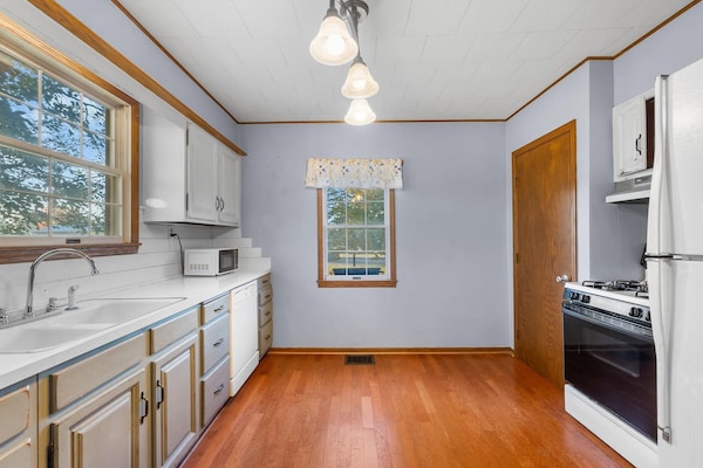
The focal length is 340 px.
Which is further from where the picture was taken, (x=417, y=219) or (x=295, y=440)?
(x=417, y=219)

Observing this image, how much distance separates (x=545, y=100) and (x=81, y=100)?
3488mm

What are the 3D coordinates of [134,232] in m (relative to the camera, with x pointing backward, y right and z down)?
(-2.39, -1.52, -0.01)

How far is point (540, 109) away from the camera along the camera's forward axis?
3.04m

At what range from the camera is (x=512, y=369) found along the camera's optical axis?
324 centimetres

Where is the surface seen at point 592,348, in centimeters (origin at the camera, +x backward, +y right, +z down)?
(-210, 152, 72)

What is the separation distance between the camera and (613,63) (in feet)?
7.96

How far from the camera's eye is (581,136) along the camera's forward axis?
2495 mm

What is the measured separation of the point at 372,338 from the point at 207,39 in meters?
3.07

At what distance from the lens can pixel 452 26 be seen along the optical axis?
6.75ft

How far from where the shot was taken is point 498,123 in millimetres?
3711

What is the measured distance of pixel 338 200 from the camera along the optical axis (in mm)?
3835

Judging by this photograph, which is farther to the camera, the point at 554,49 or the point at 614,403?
the point at 554,49

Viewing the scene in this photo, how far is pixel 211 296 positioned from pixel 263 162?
1.98 m

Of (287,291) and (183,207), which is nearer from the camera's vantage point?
(183,207)

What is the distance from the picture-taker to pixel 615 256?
2.40 m

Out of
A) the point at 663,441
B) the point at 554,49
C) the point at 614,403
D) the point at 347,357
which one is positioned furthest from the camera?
the point at 347,357

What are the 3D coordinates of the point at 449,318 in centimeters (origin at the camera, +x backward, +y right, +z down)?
(-371, 108, 94)

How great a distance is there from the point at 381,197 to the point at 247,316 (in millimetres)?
1889

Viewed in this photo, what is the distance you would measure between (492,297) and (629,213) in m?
1.63

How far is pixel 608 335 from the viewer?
1957 mm

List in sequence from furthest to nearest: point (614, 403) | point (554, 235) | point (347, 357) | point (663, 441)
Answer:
1. point (347, 357)
2. point (554, 235)
3. point (614, 403)
4. point (663, 441)

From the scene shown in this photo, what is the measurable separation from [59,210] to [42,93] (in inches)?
24.2
